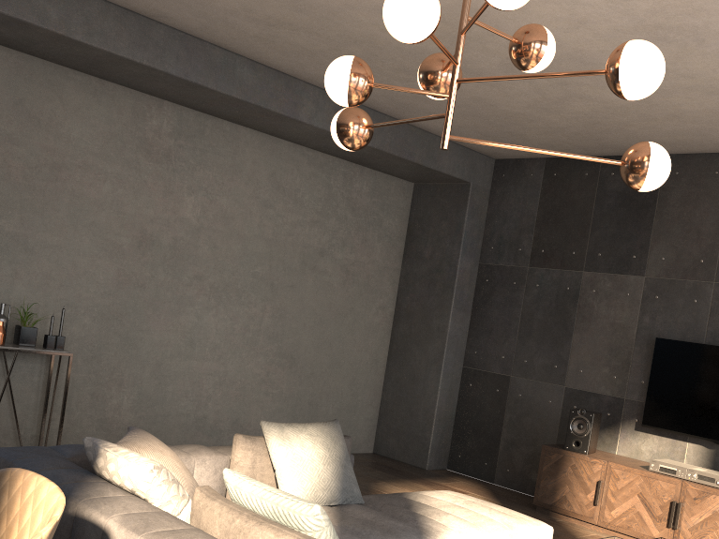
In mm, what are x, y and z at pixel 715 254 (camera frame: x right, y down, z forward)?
(2768, -118, 6361)

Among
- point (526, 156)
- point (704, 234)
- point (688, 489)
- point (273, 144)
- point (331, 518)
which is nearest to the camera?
point (331, 518)

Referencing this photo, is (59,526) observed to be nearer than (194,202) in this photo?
Yes

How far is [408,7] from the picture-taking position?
2.69 metres

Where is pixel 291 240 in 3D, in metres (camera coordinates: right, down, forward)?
(-0.60, -0.25, 7.39)

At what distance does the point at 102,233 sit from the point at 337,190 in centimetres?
232

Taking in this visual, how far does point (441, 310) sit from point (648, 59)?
534 centimetres

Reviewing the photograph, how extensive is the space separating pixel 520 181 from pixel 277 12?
3492 mm

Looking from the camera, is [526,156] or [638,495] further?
[526,156]

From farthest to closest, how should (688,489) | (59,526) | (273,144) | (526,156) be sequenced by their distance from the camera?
(526,156) → (273,144) → (688,489) → (59,526)

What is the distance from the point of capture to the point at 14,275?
19.0ft

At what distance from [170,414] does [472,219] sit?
333 cm

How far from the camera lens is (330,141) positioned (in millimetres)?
7003

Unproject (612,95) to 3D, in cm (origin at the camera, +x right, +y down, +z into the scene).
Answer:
(167, -114, 551)

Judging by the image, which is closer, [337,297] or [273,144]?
[273,144]

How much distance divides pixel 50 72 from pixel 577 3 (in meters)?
3.62

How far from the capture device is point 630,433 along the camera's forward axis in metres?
6.62

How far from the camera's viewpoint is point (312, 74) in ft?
20.4

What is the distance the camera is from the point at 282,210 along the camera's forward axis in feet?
24.0

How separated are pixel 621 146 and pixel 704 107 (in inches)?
54.3

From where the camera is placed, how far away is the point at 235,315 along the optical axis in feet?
23.1

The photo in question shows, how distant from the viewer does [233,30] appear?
5.51 m

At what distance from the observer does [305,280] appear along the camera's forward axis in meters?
7.53
